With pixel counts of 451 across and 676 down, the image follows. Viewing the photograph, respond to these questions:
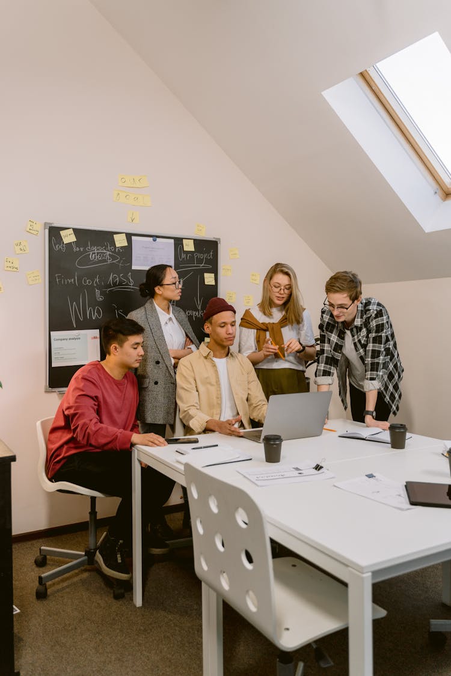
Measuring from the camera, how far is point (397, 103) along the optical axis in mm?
3152

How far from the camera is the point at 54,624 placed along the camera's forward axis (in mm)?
2156

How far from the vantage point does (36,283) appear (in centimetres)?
303

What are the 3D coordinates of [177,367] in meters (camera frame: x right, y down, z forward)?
(-0.27, 0.16, 2.96)

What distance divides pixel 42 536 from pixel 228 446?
60.7 inches

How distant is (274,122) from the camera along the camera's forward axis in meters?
3.27

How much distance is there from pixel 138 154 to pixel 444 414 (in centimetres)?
256

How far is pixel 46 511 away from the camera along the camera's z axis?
10.1ft

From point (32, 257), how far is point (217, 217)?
128 cm

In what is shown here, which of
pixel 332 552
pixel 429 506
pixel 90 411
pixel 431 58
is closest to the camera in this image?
pixel 332 552

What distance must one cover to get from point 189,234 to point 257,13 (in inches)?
53.0

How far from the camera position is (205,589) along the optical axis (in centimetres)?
159

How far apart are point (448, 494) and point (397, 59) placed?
8.26ft

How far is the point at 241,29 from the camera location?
277 cm

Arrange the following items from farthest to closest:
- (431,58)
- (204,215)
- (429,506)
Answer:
(204,215)
(431,58)
(429,506)

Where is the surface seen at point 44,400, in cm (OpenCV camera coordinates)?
(-103, 36, 306)

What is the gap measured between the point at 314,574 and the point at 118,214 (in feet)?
7.94

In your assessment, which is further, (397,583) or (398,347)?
(398,347)

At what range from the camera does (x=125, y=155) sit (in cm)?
330

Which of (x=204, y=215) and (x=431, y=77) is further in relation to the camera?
(x=204, y=215)

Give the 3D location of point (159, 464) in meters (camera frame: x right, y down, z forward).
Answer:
(-0.26, 0.48, 2.05)

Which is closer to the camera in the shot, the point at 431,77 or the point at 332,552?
the point at 332,552

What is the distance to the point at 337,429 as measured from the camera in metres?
2.54
